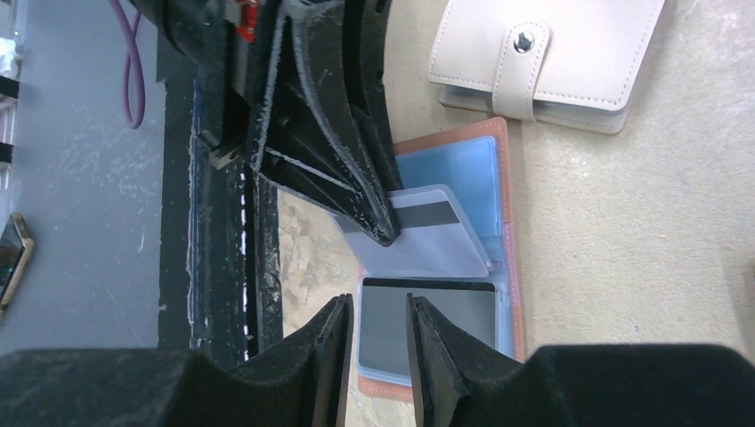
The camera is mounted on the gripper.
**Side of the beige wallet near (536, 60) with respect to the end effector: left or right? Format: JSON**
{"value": "right"}

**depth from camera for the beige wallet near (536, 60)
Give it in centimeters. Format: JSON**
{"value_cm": 18.8}

